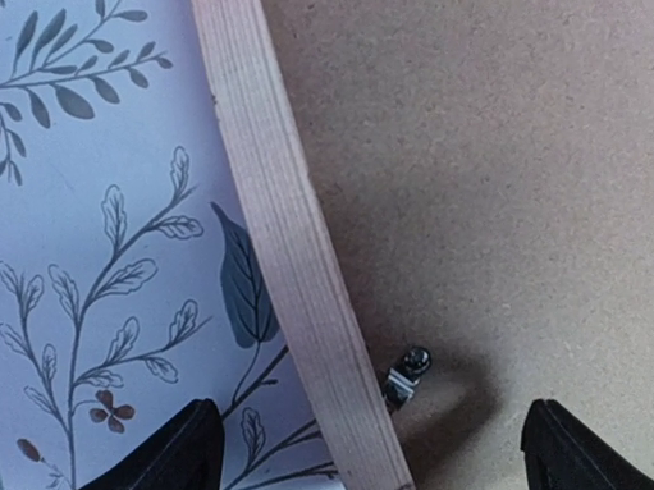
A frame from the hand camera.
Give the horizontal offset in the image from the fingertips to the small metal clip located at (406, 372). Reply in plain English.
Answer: About 0.8 cm right, I think.
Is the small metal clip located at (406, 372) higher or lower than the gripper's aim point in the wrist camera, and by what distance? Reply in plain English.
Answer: You need 0.8 cm up.
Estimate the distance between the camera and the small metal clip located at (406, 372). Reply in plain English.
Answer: The camera is 10.0 cm from the small metal clip located at (406, 372).
